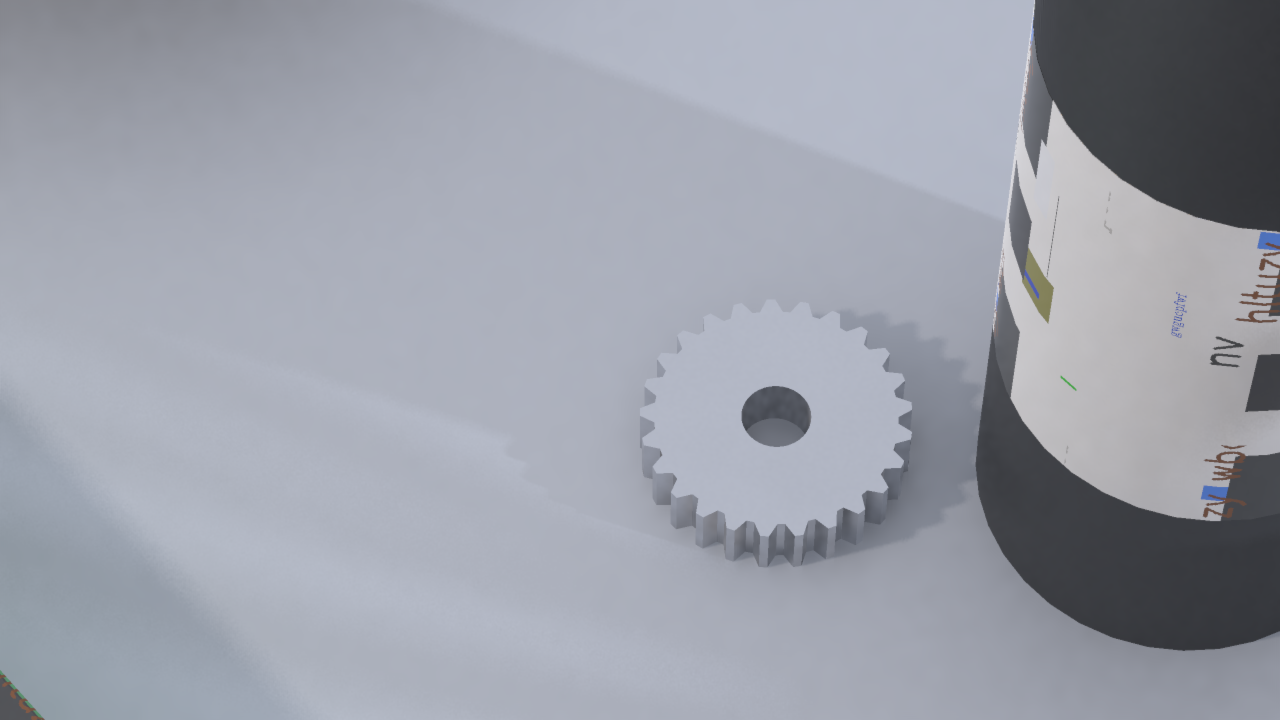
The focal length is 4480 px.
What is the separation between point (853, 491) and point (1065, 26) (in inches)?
4.88

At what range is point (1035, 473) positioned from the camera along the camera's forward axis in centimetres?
63.1

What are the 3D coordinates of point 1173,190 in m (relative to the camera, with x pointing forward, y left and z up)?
(0.551, -0.066, 0.021)

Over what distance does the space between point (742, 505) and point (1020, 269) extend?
0.233 feet

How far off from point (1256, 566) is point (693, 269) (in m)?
0.104

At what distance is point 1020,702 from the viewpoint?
0.647 m

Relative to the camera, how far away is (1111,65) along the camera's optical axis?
1.771 ft

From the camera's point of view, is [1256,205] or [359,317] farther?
[359,317]

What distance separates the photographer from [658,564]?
0.659 m

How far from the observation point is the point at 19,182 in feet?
2.272

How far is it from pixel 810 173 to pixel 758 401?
0.045 meters

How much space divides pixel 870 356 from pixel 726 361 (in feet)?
0.070

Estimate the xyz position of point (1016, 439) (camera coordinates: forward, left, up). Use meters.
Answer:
(0.632, -0.053, -0.011)

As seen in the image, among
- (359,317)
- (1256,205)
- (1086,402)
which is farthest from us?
(359,317)

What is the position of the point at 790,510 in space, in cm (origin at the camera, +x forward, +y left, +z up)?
(65.2, -2.2, -2.2)

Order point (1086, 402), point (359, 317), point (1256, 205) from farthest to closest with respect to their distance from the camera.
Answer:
1. point (359, 317)
2. point (1086, 402)
3. point (1256, 205)

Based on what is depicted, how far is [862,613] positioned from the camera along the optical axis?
655 millimetres

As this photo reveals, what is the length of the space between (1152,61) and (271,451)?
0.184m

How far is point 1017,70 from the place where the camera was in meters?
0.703

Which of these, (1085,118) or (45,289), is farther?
(45,289)

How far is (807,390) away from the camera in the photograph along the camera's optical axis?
662 millimetres

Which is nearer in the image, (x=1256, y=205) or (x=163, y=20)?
(x=1256, y=205)

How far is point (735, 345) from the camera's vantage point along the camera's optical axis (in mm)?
666
